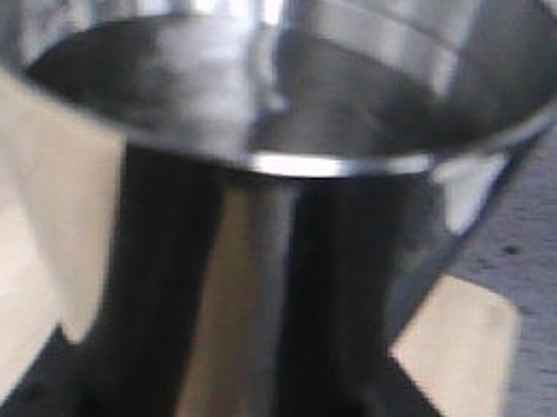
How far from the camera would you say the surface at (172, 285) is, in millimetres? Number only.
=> 70
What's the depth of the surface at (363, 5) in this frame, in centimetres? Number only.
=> 9.7
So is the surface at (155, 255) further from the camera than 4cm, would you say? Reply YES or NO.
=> YES
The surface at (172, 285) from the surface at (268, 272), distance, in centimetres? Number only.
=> 0.7
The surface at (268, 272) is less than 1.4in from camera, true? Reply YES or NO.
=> NO
